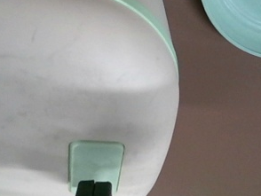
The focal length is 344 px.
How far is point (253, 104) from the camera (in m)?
0.388
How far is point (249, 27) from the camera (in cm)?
31.2
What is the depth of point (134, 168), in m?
0.171
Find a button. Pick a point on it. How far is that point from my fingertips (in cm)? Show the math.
Where the fingertips would meet: at (98, 190), depth ≈ 15.5 cm
Button: at (96, 166), depth ≈ 16.6 cm
Ahead = object depth − fingertip depth = 16.6 − 15.5 = 1.1 cm
Right of the fingertips ≈ -0.1 cm
Down from the fingertips ≈ -0.8 cm
Total distance = √(ahead² + right² + down²) = √(1.1² + (-0.1)² + (-0.8)²) = 1.4 cm
